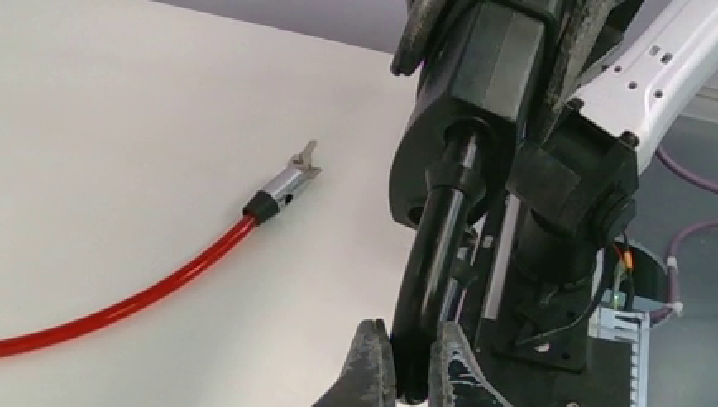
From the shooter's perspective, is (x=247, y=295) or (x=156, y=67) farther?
(x=156, y=67)

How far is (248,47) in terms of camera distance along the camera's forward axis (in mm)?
783

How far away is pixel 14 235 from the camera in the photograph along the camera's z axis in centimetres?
59.3

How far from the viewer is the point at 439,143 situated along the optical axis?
0.149 m

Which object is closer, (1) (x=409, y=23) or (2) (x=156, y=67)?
(1) (x=409, y=23)

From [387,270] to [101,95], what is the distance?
346 mm

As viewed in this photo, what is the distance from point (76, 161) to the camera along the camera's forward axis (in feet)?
2.151

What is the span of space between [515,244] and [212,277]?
243mm

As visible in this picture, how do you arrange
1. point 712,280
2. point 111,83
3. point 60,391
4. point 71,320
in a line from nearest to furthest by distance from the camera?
point 60,391 < point 71,320 < point 712,280 < point 111,83

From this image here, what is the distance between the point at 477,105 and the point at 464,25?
0.022 metres

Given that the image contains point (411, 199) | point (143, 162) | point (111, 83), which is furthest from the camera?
point (111, 83)

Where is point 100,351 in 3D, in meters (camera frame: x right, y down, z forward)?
(-0.182, 0.106, 0.518)

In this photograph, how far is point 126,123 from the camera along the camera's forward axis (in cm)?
69.3

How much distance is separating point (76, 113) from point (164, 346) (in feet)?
0.943

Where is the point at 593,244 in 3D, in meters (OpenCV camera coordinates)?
(0.164, 0.028, 0.482)

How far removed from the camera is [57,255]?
1.899ft

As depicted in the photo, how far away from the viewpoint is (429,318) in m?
0.128

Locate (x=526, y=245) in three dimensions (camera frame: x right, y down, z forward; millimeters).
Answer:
(129, 32, 534)

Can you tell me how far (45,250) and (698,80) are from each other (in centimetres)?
50.3

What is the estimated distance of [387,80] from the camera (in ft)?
2.465

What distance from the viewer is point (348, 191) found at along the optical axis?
63.7cm

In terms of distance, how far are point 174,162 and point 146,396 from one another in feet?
0.767

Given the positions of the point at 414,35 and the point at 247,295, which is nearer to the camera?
the point at 414,35
